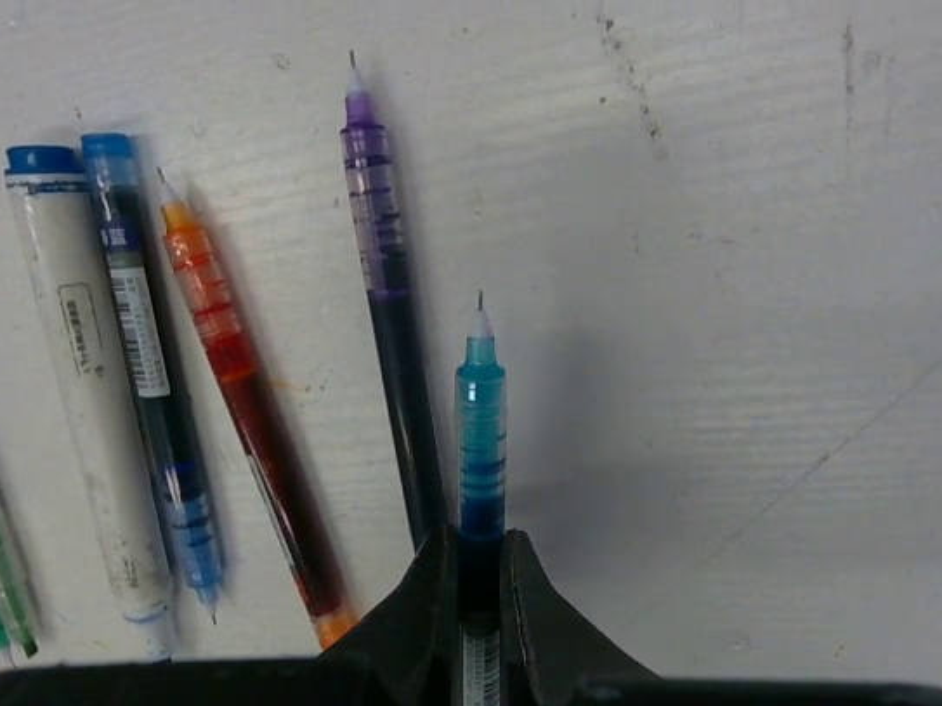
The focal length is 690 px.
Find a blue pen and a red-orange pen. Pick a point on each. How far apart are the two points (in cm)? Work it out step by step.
Blue pen: at (165, 417), depth ≈ 16.1 cm
Red-orange pen: at (231, 351), depth ≈ 15.3 cm
Gap in the image plane ≈ 2.4 cm
Depth gap = 16.1 - 15.3 = 0.8 cm
Total distance = sqrt(gap in the image plane^2 + depth gap^2) = sqrt(2.4^2 + 0.8^2) = 2.5 cm
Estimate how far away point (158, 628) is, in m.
0.183
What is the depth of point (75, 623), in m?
0.200
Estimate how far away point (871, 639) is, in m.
0.157
